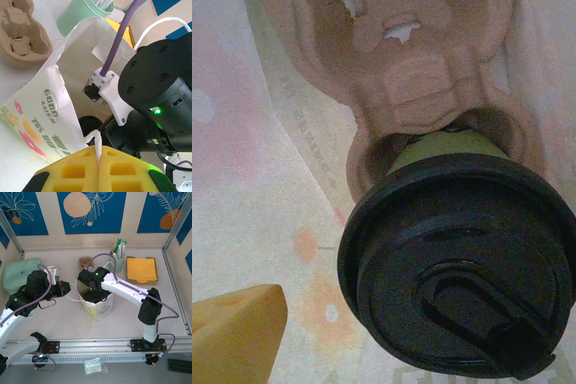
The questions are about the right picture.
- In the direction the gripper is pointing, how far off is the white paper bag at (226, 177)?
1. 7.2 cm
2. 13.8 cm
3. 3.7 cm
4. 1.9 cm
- 2
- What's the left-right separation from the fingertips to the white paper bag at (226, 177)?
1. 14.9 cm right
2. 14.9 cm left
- 2
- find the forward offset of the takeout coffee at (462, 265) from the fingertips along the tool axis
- 0.7 cm
